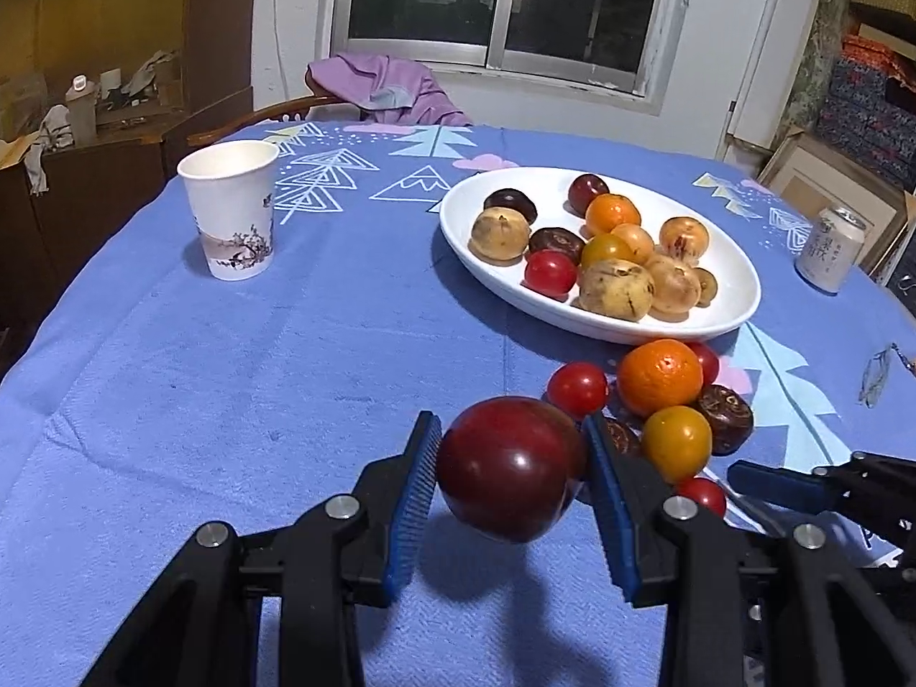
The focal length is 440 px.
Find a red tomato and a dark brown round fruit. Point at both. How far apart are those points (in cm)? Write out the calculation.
Red tomato: pixel (578, 388), depth: about 21.3 cm
Dark brown round fruit: pixel (514, 200), depth: about 33.0 cm
Gap across the image: about 12.7 cm
Depth gap = 33.0 - 21.3 = 11.7 cm
Total distance = sqrt(gap across the image^2 + depth gap^2) = sqrt(12.7^2 + 11.7^2) = 17.3 cm
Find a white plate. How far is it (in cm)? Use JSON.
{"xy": [738, 297], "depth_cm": 31.0}
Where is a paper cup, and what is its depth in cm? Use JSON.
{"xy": [230, 177], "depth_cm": 22.0}
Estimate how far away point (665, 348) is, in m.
0.219
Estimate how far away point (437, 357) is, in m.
0.246
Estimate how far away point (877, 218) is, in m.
0.954
